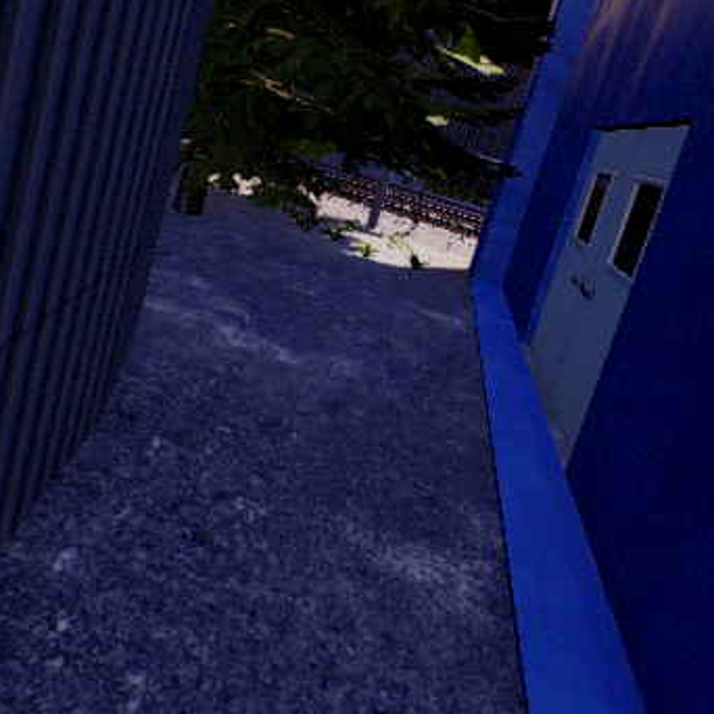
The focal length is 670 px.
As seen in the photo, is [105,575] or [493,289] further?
[493,289]

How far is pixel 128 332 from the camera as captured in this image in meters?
4.35

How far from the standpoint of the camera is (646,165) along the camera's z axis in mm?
4861

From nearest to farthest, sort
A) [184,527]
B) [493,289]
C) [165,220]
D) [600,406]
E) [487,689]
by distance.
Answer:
[487,689] < [184,527] < [600,406] < [165,220] < [493,289]

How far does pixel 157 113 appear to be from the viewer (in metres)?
3.06

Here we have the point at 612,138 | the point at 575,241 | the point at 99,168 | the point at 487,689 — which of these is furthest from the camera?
the point at 575,241

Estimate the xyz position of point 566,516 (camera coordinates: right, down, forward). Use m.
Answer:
(1.28, 0.93, 4.14)

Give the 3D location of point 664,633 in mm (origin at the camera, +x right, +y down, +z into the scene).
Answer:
(1257, 1087, 2821)

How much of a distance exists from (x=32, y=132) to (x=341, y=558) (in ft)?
7.48

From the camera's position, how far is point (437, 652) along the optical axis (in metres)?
2.94

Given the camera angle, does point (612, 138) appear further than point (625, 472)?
Yes

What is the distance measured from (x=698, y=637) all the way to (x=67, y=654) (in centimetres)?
221

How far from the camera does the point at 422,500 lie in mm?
3988

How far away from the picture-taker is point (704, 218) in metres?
3.31

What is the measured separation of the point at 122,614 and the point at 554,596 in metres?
1.95

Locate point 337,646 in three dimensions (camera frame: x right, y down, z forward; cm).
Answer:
(-6, 109, 284)

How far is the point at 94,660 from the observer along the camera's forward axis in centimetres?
252

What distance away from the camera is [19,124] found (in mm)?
1837

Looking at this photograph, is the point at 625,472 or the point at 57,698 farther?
the point at 625,472

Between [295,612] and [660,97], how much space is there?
418cm

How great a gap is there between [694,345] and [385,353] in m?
3.28

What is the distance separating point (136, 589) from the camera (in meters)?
2.85

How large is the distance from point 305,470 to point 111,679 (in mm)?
1622
